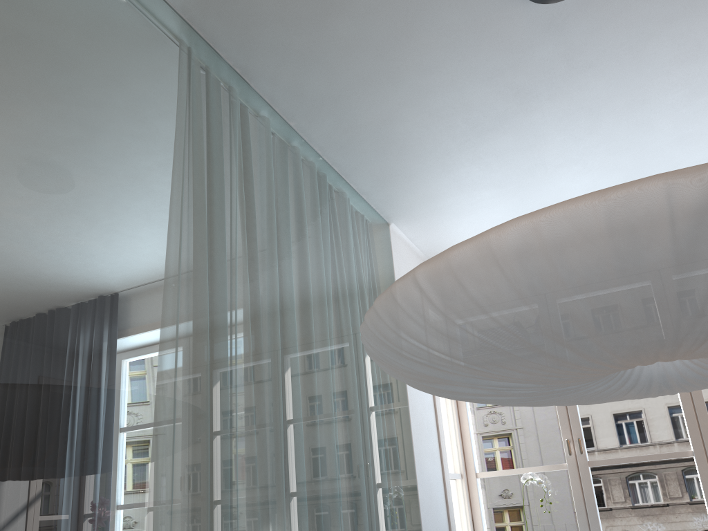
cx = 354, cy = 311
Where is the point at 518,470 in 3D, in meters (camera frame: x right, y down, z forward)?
(1.03, 1.00, 3.84)

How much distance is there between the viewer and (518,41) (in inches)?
88.6

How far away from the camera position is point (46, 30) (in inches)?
57.7

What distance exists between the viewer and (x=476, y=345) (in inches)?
49.8

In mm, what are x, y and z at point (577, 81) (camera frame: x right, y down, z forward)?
(911, -938, 2492)

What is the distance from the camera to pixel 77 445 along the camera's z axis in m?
1.30

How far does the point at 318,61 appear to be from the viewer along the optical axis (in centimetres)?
227

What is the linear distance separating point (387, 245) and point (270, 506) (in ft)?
6.25

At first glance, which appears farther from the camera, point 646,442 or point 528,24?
point 646,442

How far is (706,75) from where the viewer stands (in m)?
2.52

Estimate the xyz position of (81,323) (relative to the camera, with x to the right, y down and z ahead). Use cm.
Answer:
(-61, 3, 138)

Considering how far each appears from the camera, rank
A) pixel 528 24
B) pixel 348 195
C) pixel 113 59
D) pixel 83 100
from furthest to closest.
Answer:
pixel 348 195 → pixel 528 24 → pixel 113 59 → pixel 83 100

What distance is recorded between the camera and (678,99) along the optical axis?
2.67 metres

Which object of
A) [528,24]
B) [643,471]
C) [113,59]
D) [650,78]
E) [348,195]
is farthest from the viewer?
[643,471]

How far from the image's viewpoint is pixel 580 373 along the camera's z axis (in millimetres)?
1369

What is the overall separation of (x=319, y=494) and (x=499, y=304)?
1.33 metres

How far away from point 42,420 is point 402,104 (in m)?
1.89

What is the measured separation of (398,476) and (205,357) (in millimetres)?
1471

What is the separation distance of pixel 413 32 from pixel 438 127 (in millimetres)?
603

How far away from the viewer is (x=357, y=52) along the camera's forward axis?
2.24m

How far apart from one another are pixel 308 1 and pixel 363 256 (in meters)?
1.33

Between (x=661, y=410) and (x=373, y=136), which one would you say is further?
(x=661, y=410)

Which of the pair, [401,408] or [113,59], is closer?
[113,59]
